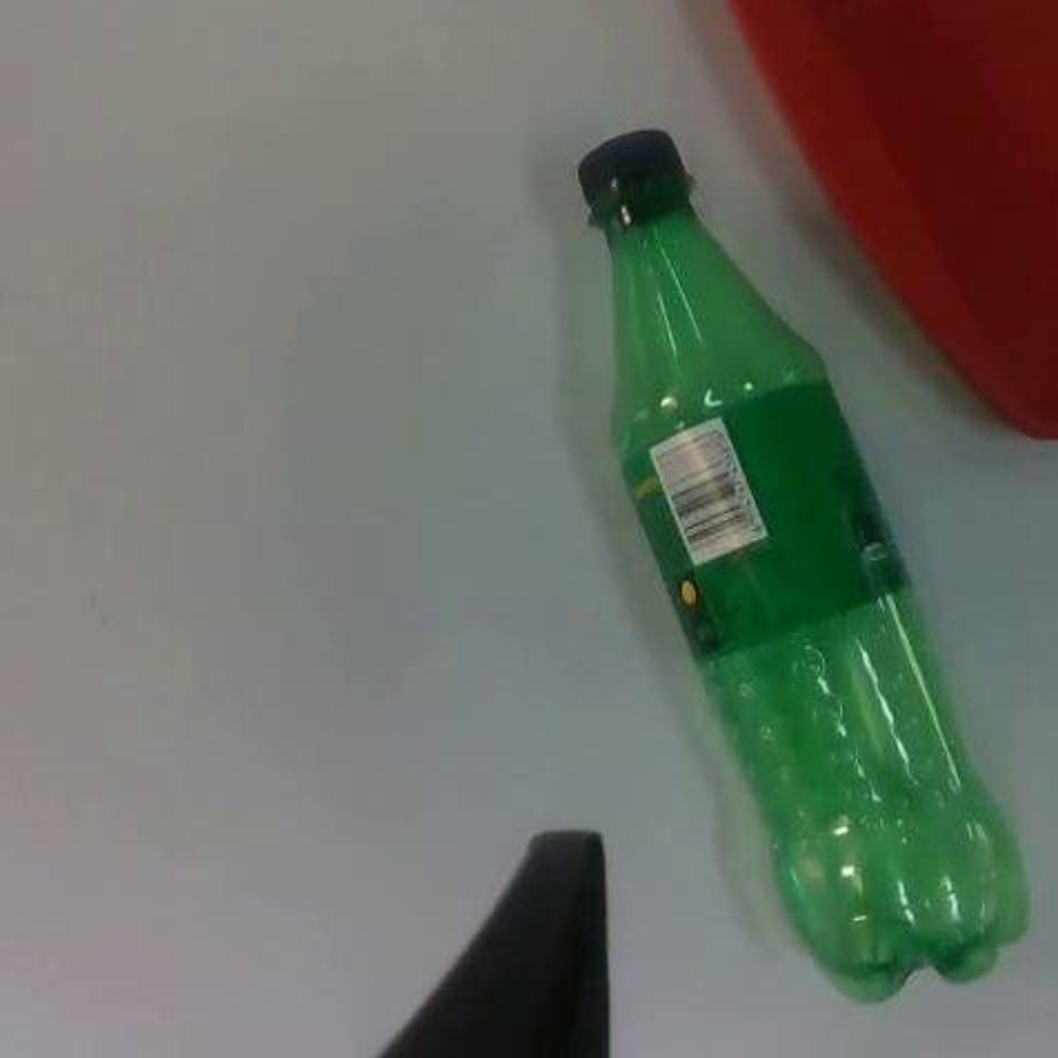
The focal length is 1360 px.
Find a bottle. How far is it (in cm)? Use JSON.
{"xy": [765, 530], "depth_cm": 34.8}
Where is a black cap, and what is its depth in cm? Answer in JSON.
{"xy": [632, 158], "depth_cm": 37.6}
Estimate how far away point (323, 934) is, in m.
0.357
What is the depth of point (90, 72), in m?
0.385
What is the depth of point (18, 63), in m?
0.382
